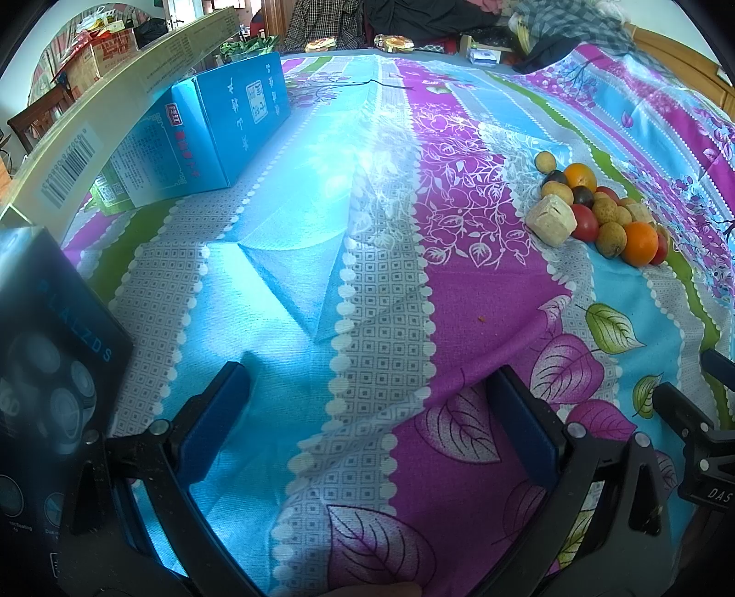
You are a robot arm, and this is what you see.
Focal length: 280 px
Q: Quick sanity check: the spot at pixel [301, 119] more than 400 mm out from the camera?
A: no
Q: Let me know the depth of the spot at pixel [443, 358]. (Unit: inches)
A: 4.0 in
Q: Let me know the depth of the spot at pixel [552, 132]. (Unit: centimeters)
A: 27.3 cm
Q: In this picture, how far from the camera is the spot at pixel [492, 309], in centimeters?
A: 11.6 cm
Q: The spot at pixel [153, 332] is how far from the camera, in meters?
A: 0.102 m
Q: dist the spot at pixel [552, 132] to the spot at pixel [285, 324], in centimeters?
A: 40.4 cm
